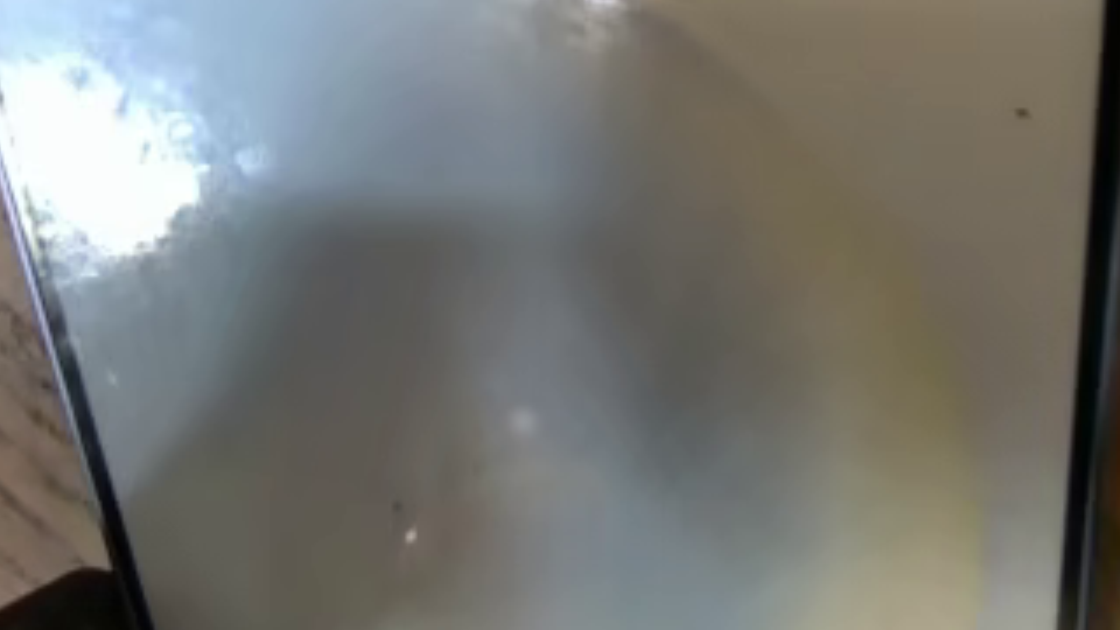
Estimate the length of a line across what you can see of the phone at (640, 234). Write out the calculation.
Physical size ≈ 7.7 cm
Edges: (19, 234), (1118, 234)
Size in the image = 1118 - 19 = 1099 px
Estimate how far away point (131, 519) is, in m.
0.088
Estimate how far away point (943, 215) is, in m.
0.077
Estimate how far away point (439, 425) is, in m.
0.083
